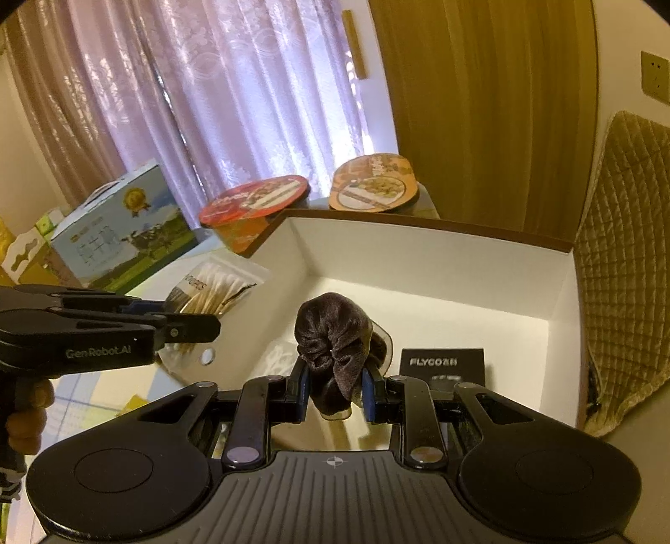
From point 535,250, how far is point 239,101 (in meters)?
1.34

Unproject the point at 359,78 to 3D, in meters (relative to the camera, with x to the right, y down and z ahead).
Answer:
(0.073, -0.607, 0.749)

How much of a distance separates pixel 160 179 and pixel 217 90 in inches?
36.11

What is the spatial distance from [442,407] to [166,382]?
40.8 cm

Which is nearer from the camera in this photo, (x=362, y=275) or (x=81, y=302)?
(x=81, y=302)

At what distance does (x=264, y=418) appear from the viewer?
0.07m

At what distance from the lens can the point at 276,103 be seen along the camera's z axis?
3.736 feet

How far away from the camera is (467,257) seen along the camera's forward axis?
304 millimetres

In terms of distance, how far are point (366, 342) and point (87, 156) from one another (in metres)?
1.93

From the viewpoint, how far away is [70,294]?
162mm

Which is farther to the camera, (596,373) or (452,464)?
(596,373)

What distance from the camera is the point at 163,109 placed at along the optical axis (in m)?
1.09

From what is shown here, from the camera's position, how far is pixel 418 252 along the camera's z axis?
1.088 ft

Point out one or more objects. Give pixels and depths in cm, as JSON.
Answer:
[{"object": "dark purple velvet scrunchie", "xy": [333, 339], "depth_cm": 12.3}, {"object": "milk carton box", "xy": [113, 234], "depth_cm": 48.9}, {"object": "swab bag", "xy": [209, 293], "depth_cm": 18.8}, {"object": "black FLYCO box", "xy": [441, 364], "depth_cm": 26.2}]

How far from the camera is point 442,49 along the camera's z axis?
0.40m

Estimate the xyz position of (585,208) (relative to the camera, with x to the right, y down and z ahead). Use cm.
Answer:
(65.7, -21.2, 60.1)

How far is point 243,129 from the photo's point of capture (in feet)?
4.10

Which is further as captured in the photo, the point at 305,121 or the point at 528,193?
the point at 305,121
